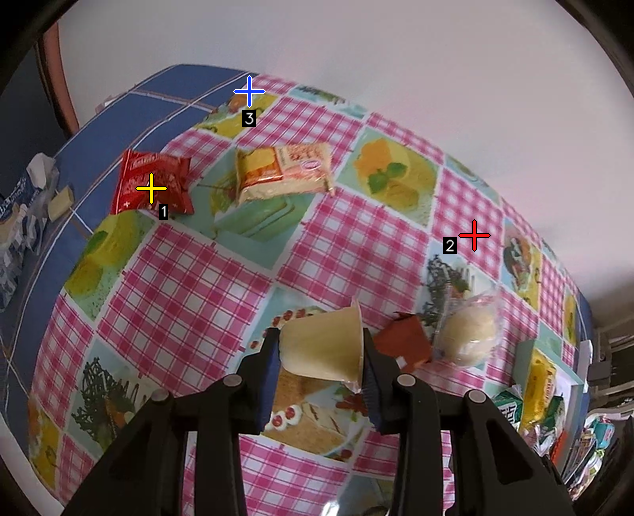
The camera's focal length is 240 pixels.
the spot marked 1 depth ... 17 centimeters.
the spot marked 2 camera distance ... 27 centimeters.
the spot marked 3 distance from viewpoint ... 29 centimeters.
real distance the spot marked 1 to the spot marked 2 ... 36 centimeters.
